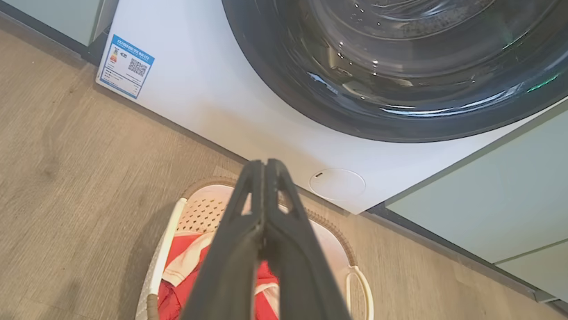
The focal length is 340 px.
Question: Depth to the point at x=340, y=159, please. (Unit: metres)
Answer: 0.636m.

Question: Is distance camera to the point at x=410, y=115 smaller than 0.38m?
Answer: No.

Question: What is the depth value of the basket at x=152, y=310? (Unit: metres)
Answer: 0.348m.

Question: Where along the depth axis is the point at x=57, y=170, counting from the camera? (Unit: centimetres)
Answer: 49.6cm.

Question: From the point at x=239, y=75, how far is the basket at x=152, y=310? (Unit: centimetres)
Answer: 32.9cm.

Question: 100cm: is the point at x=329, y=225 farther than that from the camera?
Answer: No.

